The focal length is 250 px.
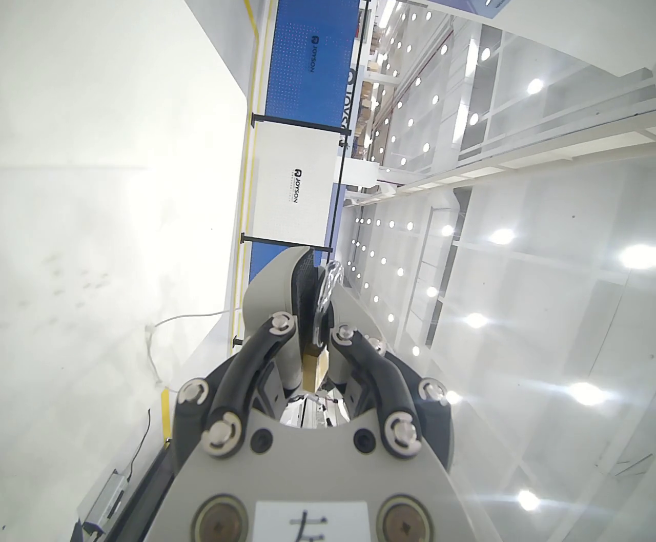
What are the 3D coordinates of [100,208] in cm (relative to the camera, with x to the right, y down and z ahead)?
(-21.3, -6.2, 22.8)

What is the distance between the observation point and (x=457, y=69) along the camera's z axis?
6817mm

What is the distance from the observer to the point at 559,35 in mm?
2343

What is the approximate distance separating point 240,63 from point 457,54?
798.8 centimetres

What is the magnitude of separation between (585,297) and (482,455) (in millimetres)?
4889

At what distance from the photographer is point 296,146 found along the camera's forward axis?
121.99 inches

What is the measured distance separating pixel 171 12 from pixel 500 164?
8066 millimetres

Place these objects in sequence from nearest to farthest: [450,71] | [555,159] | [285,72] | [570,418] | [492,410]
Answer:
[285,72]
[570,418]
[555,159]
[492,410]
[450,71]

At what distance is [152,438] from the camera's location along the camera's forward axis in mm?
1681

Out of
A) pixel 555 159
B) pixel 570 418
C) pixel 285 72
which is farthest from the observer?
pixel 555 159

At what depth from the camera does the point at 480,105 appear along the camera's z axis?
668.1 centimetres

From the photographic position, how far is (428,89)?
7.823 metres

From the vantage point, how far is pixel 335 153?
10.210 ft

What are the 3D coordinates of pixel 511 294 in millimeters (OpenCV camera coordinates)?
(5120, 606, 6335)

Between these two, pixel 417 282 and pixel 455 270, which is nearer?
pixel 455 270

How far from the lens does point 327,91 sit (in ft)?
9.676

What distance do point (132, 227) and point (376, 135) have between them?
1081.6 cm

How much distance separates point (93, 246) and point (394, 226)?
10.190 metres

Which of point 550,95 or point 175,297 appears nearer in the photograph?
point 175,297

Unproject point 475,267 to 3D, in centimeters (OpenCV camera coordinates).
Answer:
(468.5, -14.7, 721.9)

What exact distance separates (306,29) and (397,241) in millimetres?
7763

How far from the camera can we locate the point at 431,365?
26.772 feet

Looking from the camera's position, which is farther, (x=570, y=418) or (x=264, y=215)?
(x=570, y=418)
